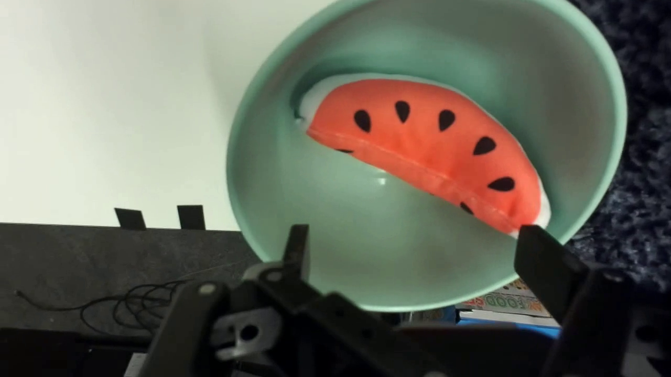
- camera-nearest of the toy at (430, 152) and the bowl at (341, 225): The toy.
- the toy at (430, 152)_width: 5.2 centimeters.
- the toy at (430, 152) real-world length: 12.3 centimeters.
